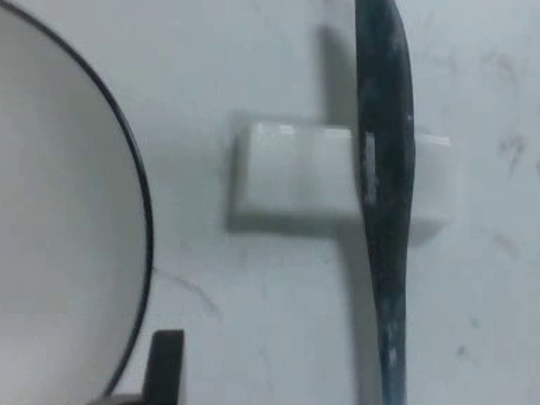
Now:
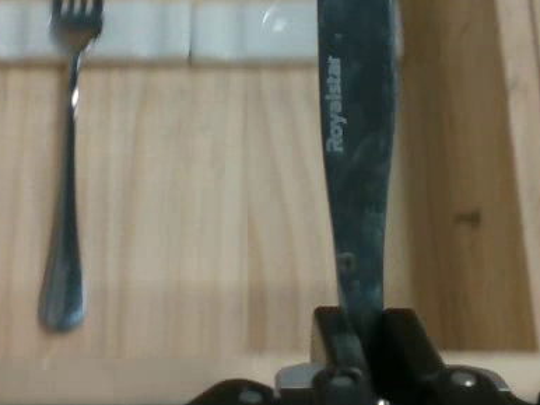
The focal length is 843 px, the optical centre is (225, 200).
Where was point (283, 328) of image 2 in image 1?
out of view
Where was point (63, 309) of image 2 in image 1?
out of view
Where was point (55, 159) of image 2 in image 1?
out of view
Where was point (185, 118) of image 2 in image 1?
out of view
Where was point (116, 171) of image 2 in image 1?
out of view
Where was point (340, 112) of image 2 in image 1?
moved
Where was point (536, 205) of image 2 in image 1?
out of view
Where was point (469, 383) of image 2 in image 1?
on the gripper
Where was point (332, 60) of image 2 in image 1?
moved
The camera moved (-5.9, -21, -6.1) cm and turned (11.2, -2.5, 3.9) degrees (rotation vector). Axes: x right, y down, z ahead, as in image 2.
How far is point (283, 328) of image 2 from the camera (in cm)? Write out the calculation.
Same point in image 1: out of view, so can't triangulate
Depth: about 41.0 cm
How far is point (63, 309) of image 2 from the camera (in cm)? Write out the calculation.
Same point in image 1: out of view, so can't triangulate
Depth: about 41.0 cm
